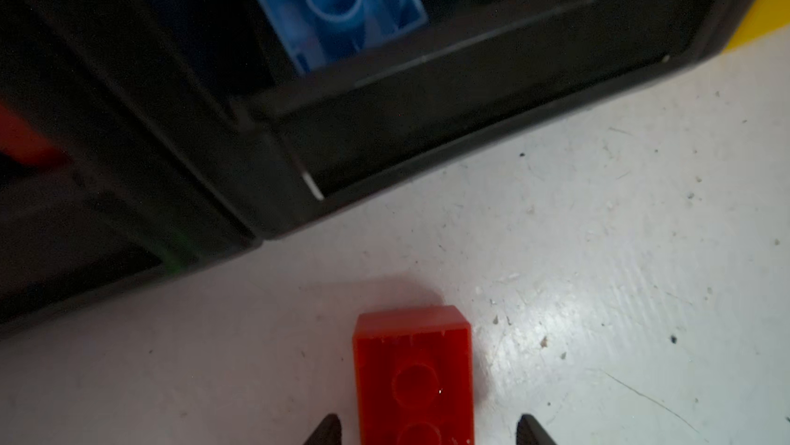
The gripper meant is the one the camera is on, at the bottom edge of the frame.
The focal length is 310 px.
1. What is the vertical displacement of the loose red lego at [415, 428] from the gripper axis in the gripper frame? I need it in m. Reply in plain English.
Target offset 0.007 metres up.
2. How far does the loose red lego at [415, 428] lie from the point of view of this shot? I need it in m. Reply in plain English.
About 0.089 metres from the camera.
